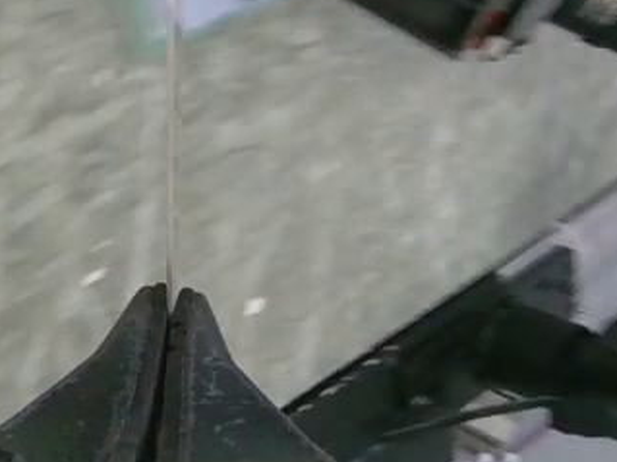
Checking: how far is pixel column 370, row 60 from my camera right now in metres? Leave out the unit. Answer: 0.493
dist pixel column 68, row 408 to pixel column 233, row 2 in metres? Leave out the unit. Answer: 0.347
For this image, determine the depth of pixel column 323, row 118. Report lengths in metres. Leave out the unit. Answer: 0.479
